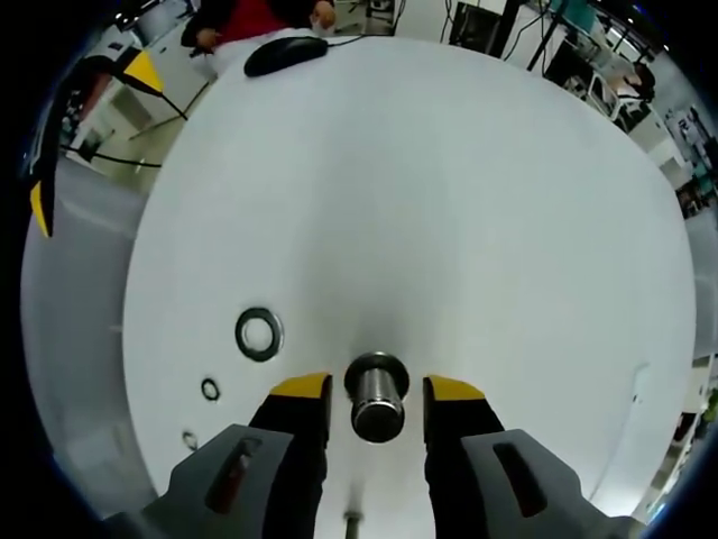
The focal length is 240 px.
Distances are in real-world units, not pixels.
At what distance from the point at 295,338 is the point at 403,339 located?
0.07 metres

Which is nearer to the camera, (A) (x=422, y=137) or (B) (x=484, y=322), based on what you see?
(B) (x=484, y=322)

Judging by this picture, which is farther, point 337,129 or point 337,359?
point 337,129

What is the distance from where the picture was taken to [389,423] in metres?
0.07

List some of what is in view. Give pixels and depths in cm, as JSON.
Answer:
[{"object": "upright large steel bolt", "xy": [378, 410], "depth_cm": 7.0}]

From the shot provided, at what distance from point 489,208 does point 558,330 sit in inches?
4.23

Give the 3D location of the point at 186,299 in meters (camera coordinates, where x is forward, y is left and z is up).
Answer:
(0.144, 0.138, -0.019)

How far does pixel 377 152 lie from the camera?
16.3 centimetres

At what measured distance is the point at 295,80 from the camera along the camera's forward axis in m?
0.19

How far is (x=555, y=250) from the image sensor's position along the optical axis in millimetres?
145

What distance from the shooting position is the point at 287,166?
16.3 cm

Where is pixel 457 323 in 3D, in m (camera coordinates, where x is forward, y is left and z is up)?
(0.137, -0.056, -0.030)

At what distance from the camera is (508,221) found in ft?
0.49

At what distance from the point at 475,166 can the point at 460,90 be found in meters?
0.11

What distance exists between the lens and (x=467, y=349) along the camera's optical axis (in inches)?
5.26

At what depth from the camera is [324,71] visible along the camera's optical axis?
19.1 cm

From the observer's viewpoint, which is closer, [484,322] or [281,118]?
[484,322]

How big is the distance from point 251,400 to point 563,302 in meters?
0.24
